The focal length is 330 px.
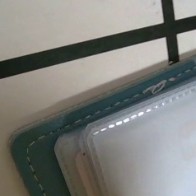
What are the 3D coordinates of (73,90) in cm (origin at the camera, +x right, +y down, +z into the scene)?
(-0.6, -0.2, 8.7)

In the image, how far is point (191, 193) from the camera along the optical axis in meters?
0.096

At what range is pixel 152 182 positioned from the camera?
3.56 inches

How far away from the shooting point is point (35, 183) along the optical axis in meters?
0.086

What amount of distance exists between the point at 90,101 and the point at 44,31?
21mm

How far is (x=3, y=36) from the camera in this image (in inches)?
3.08

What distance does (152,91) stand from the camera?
0.092m

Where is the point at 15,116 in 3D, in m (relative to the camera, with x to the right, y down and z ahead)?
(-0.020, 0.005, 0.083)

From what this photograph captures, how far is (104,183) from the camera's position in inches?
3.38

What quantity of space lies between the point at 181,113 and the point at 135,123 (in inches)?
0.58

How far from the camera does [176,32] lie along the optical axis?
0.095 m

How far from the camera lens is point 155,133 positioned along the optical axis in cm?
8.9

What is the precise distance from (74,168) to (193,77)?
44mm

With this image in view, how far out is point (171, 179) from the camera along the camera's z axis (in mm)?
93

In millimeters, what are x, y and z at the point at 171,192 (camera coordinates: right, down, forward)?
(22, 28, 94)

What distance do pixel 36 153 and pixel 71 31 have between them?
32mm

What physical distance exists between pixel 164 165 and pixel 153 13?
0.043 m

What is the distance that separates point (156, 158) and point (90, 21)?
1.61 inches
